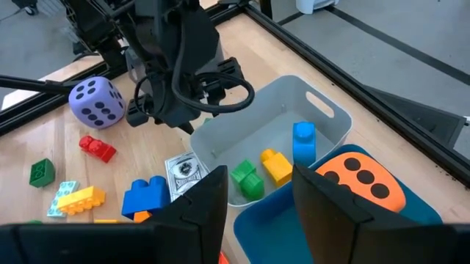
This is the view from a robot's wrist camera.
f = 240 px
Find the true width of the yellow brick at x=87, y=198. Report lengths in centimetres. Roughly is fine. -> 3
What distance separates the yellow brick at x=87, y=198 from the green brick at x=41, y=176 in centimetres? Roughly is fine. -> 14
What's the spatial distance between the blue brick at x=147, y=196 and the orange black-dotted die at x=353, y=169 in centimetres? Roughly is fine. -> 29
Next: the yellow brick at x=87, y=198 or the orange black-dotted die, which is closer to the camera? -> orange black-dotted die
